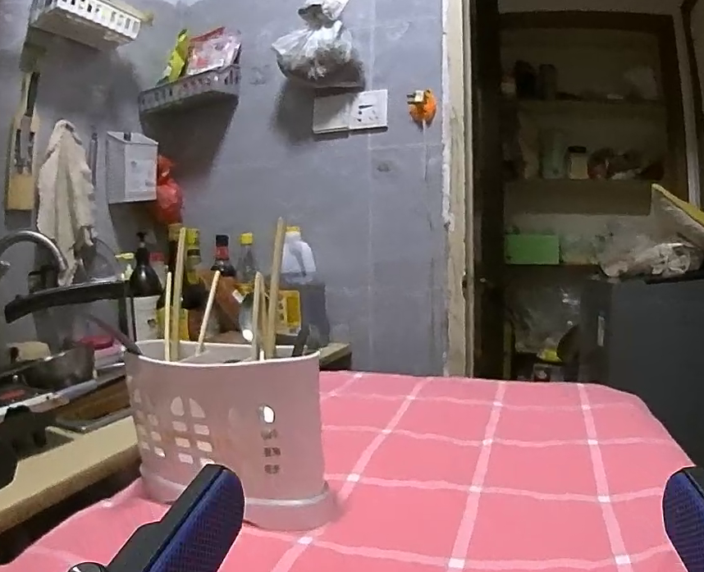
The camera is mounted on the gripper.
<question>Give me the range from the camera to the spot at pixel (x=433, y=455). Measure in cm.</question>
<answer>45.2cm</answer>
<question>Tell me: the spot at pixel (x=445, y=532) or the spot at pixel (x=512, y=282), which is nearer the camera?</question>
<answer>the spot at pixel (x=445, y=532)</answer>
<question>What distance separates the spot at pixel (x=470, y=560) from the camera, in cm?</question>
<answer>28.4cm</answer>
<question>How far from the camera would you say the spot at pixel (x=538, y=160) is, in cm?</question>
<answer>214.1cm</answer>
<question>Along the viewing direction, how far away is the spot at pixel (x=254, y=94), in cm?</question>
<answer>116.0cm</answer>
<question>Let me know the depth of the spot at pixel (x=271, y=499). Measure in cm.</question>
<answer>34.9cm</answer>
